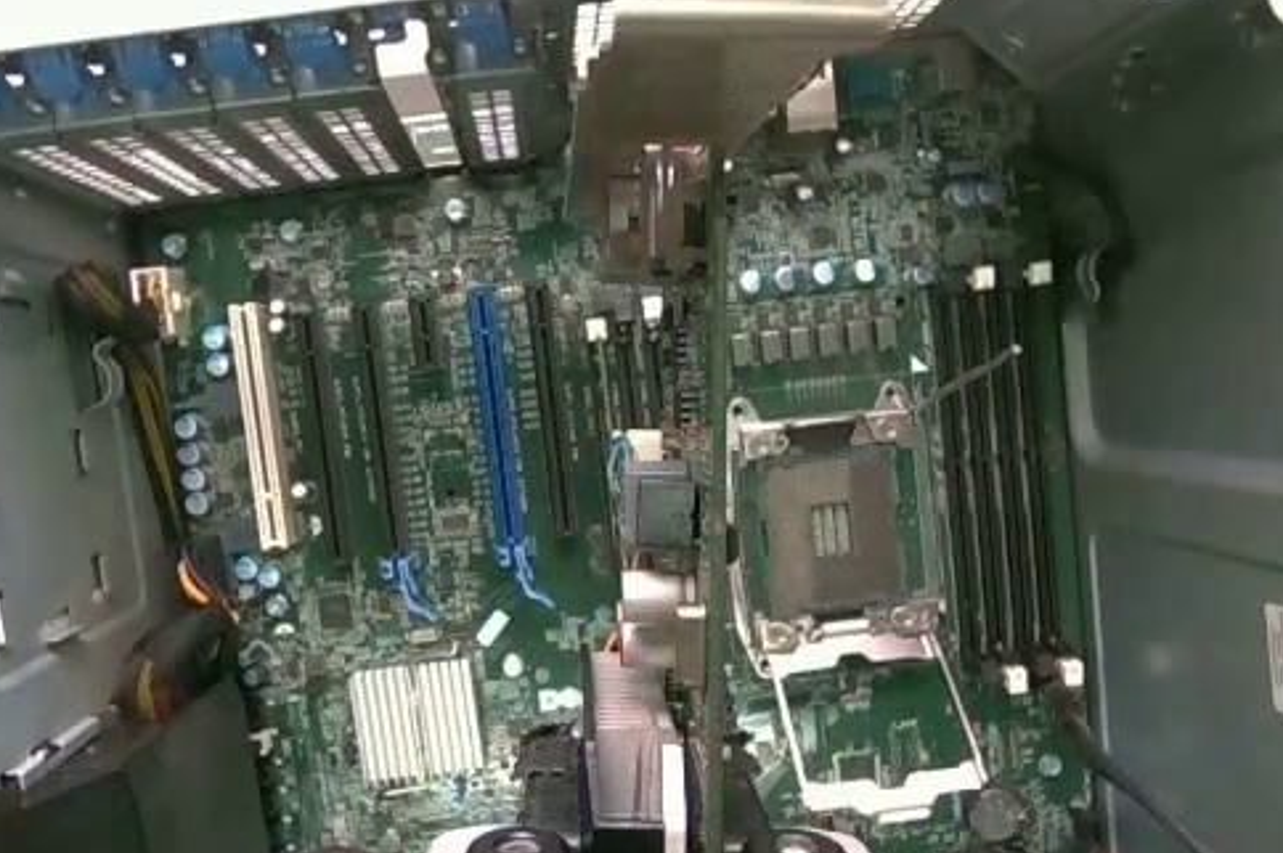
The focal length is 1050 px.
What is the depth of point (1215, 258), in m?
0.29
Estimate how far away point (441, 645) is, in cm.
37.8
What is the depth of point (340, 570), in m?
0.38
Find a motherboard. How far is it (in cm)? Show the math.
Position in the image: (446, 430)
Opposite edges: (190, 519), (1063, 458)
Apparent span = √((1063 - 190)² + (519 - 458)²) = 875 px
Real span ≈ 31.7 cm
Depth = focal length × real span / apparent span = 1050 × 31.7 / 875 = 38.0 cm
